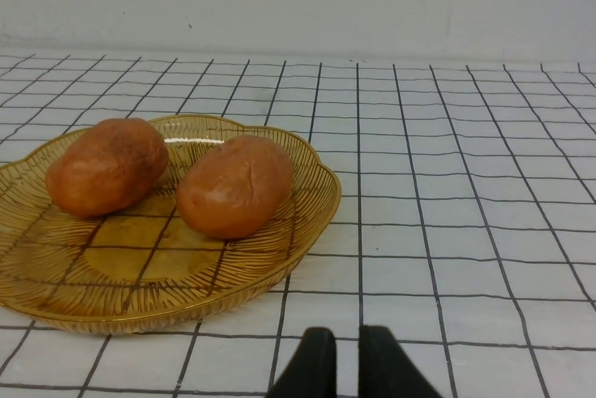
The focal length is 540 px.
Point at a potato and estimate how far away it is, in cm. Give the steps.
Location: (105, 173)
Endpoints: (66, 212), (152, 126)
Size in pixels = √((152 - 66)² + (212 - 126)²) = 122 px
Real size ≈ 8.9 cm
Distance = focal length × real size / size in pixels = 540 × 8.9 / 122 = 39.4 cm
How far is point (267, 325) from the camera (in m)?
0.33
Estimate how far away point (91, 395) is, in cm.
28.3
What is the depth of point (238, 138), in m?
0.39
